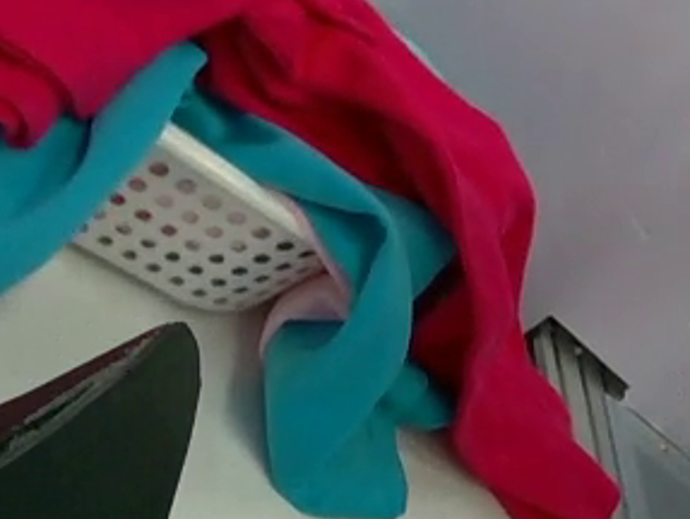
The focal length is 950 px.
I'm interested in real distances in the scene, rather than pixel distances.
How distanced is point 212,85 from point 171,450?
0.237 m

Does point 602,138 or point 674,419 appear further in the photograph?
point 674,419

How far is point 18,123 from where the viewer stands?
0.272 meters

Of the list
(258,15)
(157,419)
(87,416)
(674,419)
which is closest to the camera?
(87,416)

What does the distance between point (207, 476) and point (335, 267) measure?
97mm

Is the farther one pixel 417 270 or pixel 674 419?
pixel 674 419

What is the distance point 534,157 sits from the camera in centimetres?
60.0

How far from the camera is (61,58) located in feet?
0.893

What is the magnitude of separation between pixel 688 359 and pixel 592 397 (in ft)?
0.290

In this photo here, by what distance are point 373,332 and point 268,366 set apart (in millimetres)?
53

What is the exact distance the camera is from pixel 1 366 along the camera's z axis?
1.122ft

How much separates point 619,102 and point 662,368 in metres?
0.237

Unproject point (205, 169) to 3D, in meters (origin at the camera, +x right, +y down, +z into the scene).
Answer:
(-0.047, -0.031, 0.337)

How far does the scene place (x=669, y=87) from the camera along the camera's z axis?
562 millimetres

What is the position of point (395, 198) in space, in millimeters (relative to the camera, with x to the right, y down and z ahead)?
(21, -24, 375)

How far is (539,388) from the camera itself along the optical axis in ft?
1.742

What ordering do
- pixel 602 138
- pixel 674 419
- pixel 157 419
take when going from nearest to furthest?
1. pixel 157 419
2. pixel 602 138
3. pixel 674 419

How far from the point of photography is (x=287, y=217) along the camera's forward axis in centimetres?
35.4

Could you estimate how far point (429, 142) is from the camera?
35.5 cm

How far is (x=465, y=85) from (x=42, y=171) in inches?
13.32

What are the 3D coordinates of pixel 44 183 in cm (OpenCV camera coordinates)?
(-8.5, -2.2, 28.4)

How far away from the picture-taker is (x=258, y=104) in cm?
36.1

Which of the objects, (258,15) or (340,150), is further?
(340,150)
